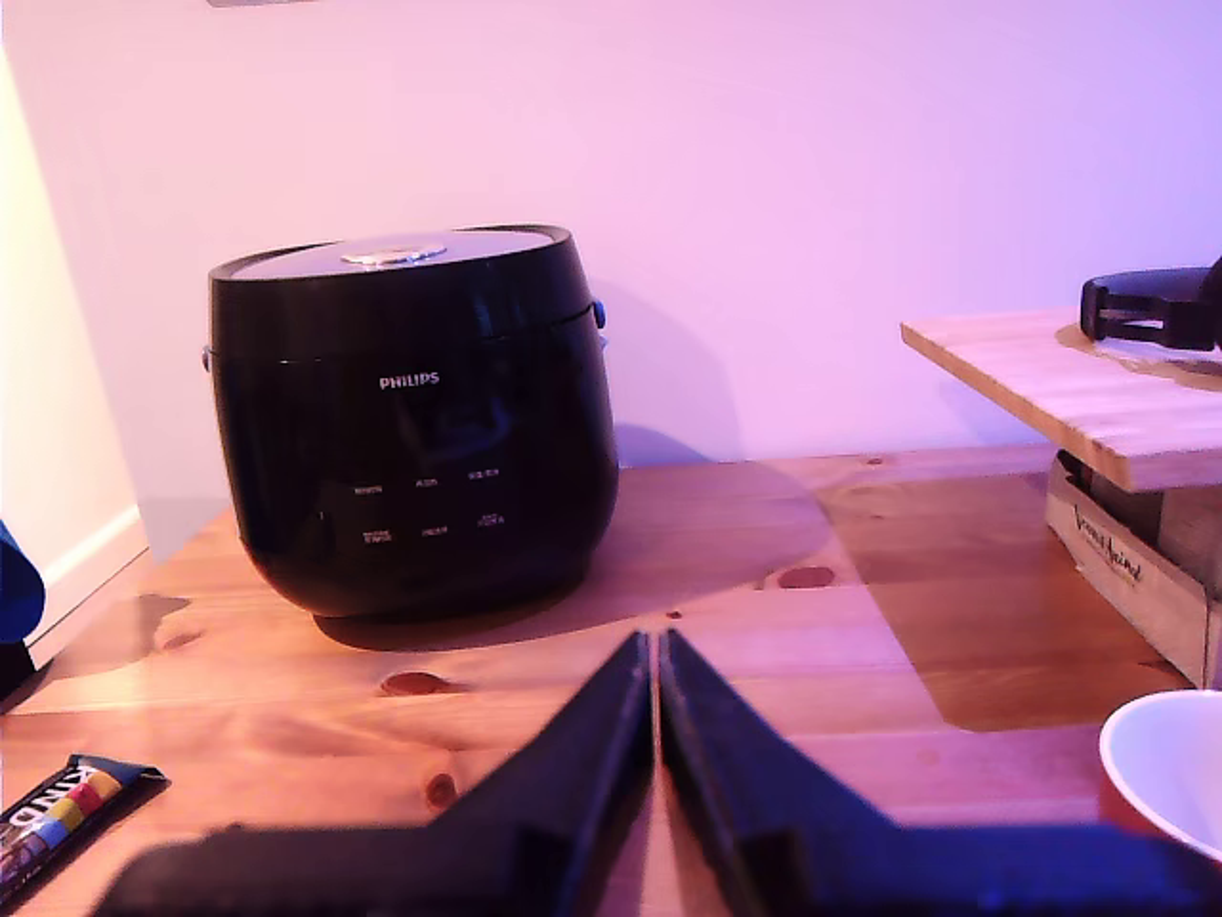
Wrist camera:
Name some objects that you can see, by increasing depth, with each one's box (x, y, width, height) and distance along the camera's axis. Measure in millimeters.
- white bowl: [1100, 690, 122, 174], 263 mm
- wooden board: [901, 311, 321, 180], 372 mm
- wooden box: [1046, 451, 176, 237], 427 mm
- black headphones: [1081, 258, 141, 94], 428 mm
- black rice cooker: [206, 225, 413, 392], 456 mm
- wooden board: [0, 447, 1188, 470], 496 mm
- blue object: [0, 522, 46, 122], 537 mm

